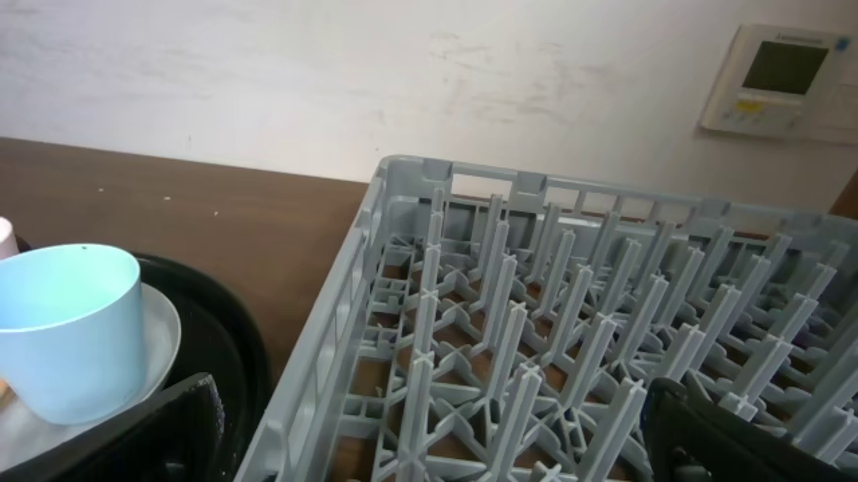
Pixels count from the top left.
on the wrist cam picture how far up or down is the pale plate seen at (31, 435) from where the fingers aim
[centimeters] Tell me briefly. Estimate: 13 centimeters down.
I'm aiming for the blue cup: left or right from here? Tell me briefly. I'm going with left.
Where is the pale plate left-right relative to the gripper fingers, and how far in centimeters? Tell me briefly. 22 centimeters left to line up with the pale plate.
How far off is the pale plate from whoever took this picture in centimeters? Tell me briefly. 24 centimeters from the camera.
